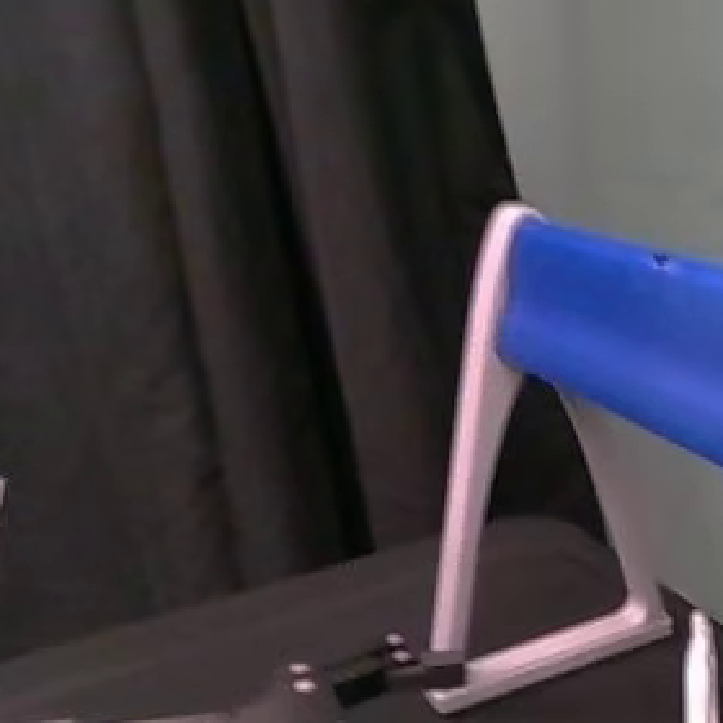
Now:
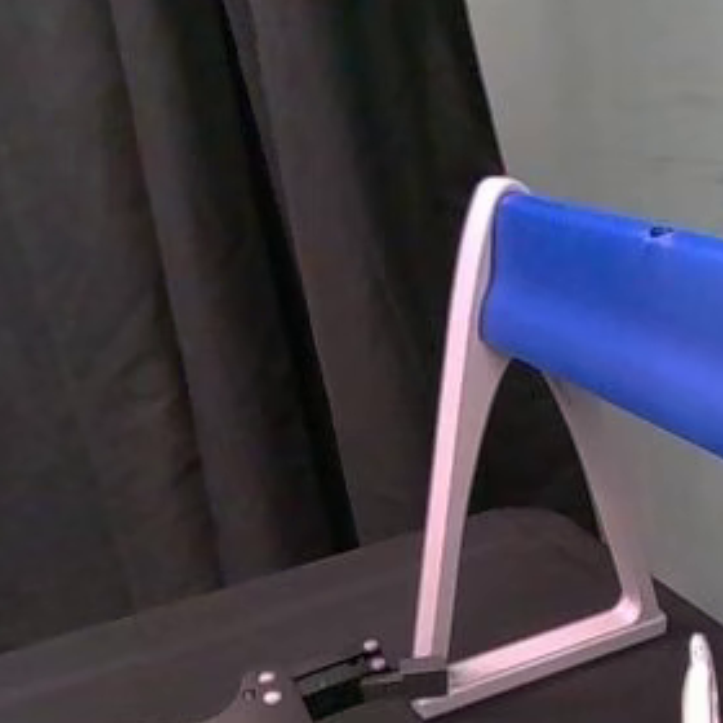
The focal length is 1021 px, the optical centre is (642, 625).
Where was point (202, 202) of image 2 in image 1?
[228, 221]
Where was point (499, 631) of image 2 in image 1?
[512, 631]
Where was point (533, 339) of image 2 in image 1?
[546, 357]
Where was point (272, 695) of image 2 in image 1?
[304, 684]
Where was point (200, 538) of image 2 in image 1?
[220, 544]
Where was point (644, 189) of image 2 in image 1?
[652, 208]
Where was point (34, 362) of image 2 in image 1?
[63, 374]
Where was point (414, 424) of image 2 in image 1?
[429, 435]
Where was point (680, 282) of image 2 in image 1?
[683, 305]
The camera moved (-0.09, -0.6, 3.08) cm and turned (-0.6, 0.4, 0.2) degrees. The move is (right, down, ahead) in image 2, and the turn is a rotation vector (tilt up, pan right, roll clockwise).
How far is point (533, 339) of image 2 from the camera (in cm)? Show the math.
In image 1: (546, 357)
Lens distortion: small
Without the rotation = (546, 357) rotated by (0.6, -0.4, -0.2) degrees = (538, 346)
Disparity in y = 346 − 339 = 7 px, too small to triangulate
Depth ≈ 45.6 cm
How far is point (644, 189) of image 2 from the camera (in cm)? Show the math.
In image 1: (652, 208)
Lens distortion: small
Without the rotation = (652, 208) rotated by (0.6, -0.4, -0.2) degrees = (643, 195)
Disparity in y = 195 − 189 = 6 px, too small to triangulate
Depth ≈ 103.4 cm
